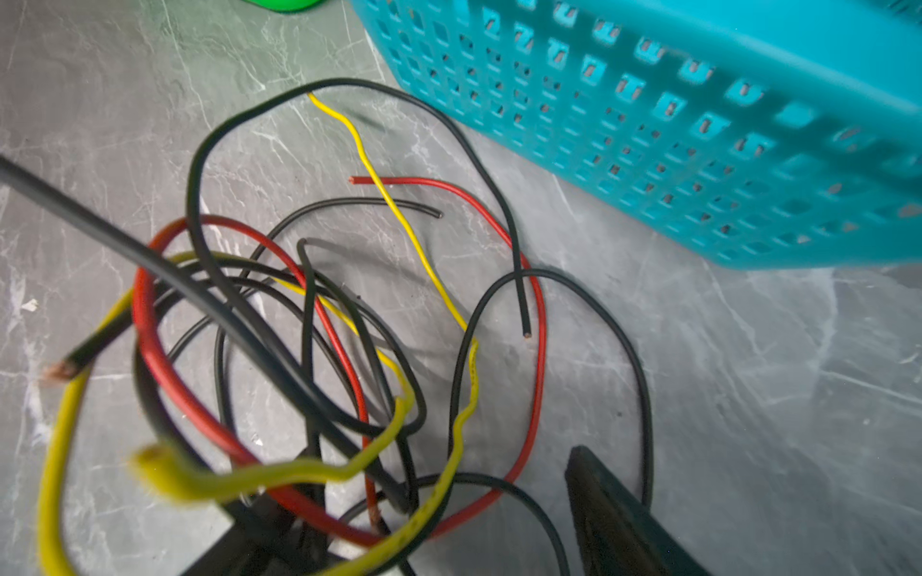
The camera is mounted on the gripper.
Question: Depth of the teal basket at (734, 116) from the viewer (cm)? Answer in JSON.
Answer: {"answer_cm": 7.6}

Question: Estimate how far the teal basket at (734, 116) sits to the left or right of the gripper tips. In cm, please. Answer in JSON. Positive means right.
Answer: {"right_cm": 6.6}

